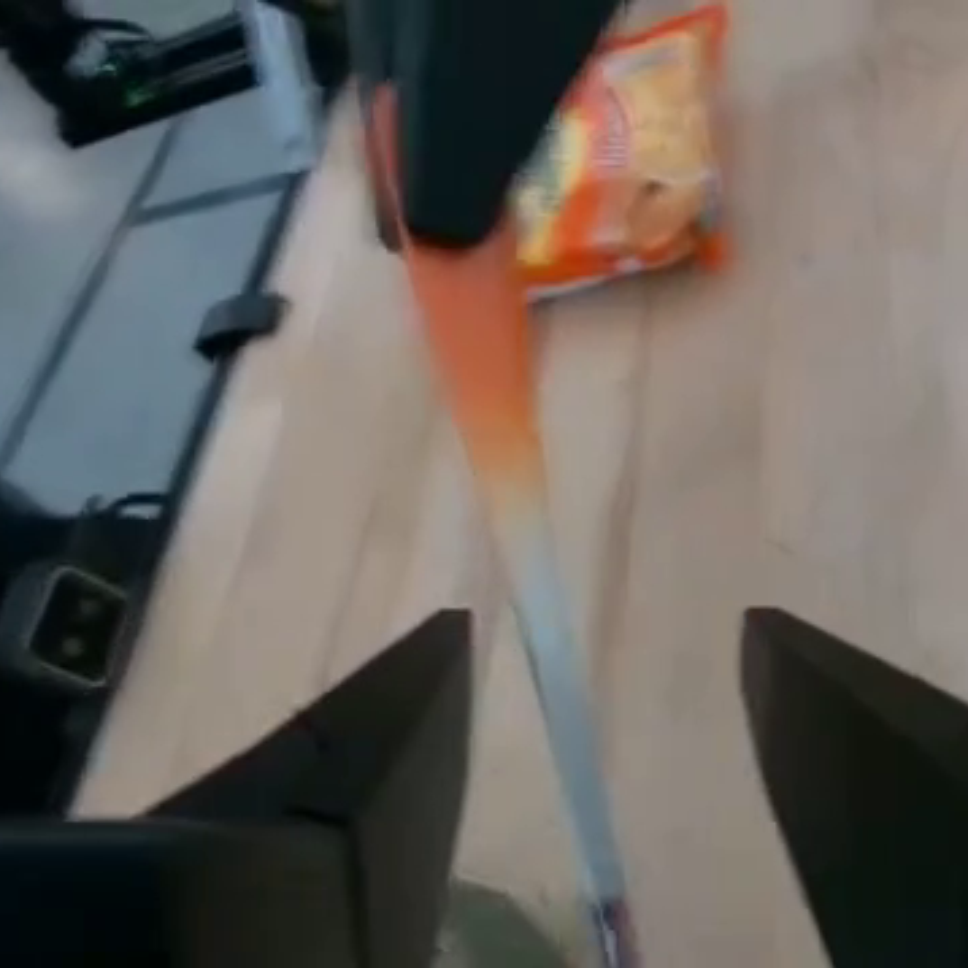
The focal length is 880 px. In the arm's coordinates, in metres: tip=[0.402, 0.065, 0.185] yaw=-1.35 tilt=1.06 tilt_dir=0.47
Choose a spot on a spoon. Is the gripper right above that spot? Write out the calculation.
Spoon: at (504, 461)
Where the gripper would land: (823, 912)
Gap right in the picture ≈ -0.006 m
Gap up in the picture ≈ 0.019 m
Picture right, in the arm's axes = (cos(yaw), sin(yaw)) = (cos(-1.35), sin(-1.35)) = (0.219, -0.976)
Picture up, in the arm's axes = (-sin(yaw), cos(yaw)) = (0.976, 0.219)
Move = gap right × picture right + gap up × picture up = -0.006 × (0.219, -0.976) + 0.019 × (0.976, 0.219) = (0.017, 0.010) m
Goal = tip + move = (0.402, 0.065) + (0.017, 0.010) = (0.419, 0.075) m
Length of the move = √(0.017² + 0.010²) = 0.01972 m
Lined up (within 0.02 m)? 0.01972 < 0.02, so yes
